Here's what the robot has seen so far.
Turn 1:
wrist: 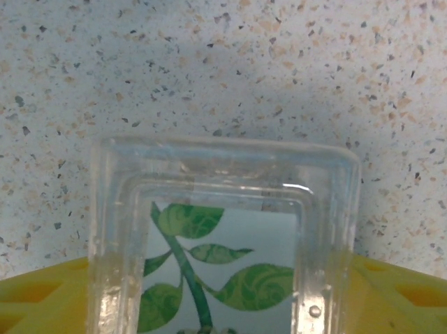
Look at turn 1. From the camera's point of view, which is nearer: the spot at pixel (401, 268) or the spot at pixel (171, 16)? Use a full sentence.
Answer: Between the spot at pixel (401, 268) and the spot at pixel (171, 16), the lens is nearest to the spot at pixel (401, 268).
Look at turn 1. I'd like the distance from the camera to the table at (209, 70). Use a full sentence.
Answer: The table at (209, 70) has a depth from the camera of 10.3 cm.
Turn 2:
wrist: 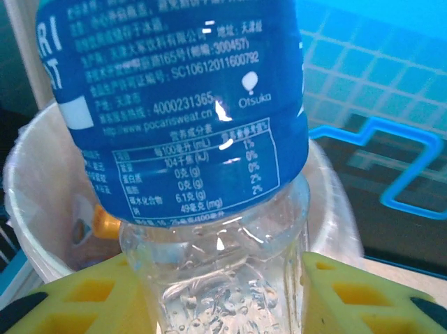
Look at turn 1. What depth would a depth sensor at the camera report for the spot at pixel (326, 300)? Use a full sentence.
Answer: The distance from the camera to the spot at pixel (326, 300) is 7.5 cm.
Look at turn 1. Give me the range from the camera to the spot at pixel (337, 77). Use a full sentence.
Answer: The camera is separated from the spot at pixel (337, 77) by 10.0 cm.
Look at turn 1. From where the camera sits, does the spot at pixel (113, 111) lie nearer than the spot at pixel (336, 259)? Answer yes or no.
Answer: No.
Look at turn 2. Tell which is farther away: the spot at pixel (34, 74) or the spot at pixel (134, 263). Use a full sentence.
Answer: Checking the spot at pixel (34, 74) against the spot at pixel (134, 263), the farther from the camera turns out to be the spot at pixel (34, 74).
